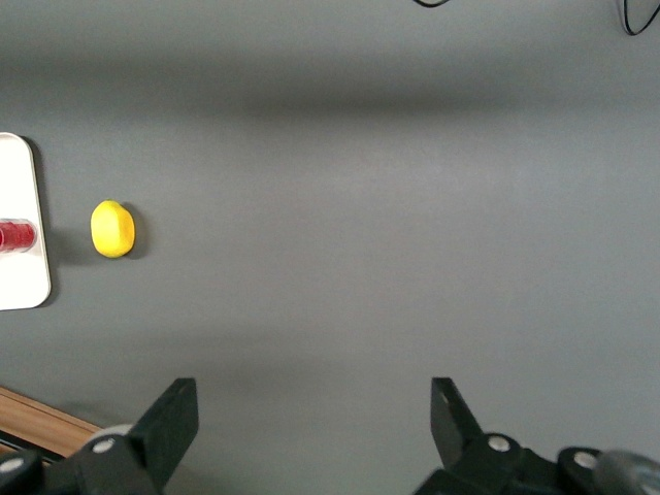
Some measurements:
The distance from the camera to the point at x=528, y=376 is 619 millimeters.
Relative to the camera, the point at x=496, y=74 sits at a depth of 562 millimeters.
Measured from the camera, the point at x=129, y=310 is 594 millimeters away.
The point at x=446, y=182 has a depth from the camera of 578 millimeters.
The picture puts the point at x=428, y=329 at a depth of 605 millimeters.
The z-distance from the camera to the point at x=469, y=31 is 554 millimeters.
